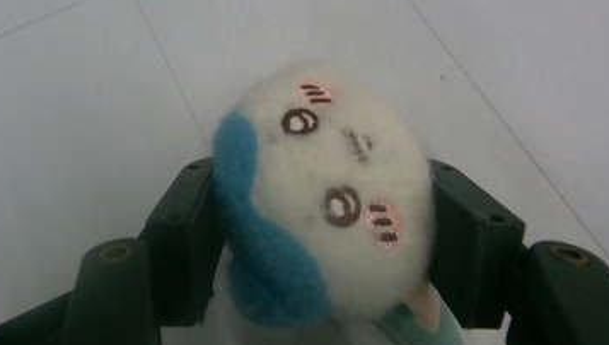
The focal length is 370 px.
distance from camera to the plush toy @ <323, 197>, in millimeters? Digits only. 65
Guess how far the spot at <342, 96> is from the lens. [millimeters] Digits only. 72
Estimate the camera's range to the spot at <4, 185>. [millimeters] Digits only. 114
Which has more distance from the camera: the spot at <84, 91> or the spot at <456, 204>? spot at <84, 91>
Looking at this photo, what's the depth of the spot at <202, 72>, in millimeters? Digits only. 127
